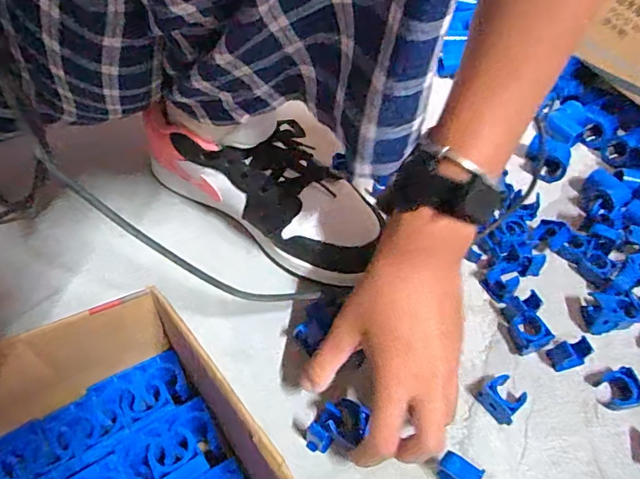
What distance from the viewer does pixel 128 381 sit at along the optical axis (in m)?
0.29

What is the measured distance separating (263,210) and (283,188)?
0.03 m

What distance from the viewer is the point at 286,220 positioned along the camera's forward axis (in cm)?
38.0

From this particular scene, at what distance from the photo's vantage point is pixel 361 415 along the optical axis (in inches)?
12.60

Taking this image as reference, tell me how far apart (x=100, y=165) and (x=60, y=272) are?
0.356 feet

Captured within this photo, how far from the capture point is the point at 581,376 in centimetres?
35.7

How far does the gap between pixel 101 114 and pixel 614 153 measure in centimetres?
50.9

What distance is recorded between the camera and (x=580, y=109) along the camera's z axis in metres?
0.54

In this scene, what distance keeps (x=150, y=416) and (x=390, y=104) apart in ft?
0.72

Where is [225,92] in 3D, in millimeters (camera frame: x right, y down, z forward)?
(-57, -90, 291)

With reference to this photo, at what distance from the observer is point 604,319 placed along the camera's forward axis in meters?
0.38

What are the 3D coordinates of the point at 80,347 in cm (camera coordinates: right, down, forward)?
(-12.7, 5.7, 25.7)

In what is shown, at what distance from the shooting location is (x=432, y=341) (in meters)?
0.28

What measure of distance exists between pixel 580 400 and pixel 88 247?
0.42 m

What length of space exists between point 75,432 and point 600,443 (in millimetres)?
343

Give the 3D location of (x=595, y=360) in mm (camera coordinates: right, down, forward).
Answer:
(217, 96, 364)

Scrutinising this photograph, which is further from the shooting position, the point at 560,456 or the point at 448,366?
the point at 560,456

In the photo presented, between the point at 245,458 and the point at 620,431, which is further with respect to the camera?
the point at 620,431

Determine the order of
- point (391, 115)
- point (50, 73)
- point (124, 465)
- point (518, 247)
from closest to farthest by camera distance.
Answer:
point (391, 115) < point (124, 465) < point (50, 73) < point (518, 247)

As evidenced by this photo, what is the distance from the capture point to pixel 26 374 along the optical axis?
249 millimetres

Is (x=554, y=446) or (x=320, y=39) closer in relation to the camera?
(x=320, y=39)

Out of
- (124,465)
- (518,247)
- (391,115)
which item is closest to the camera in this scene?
(391,115)

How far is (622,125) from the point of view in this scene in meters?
0.51
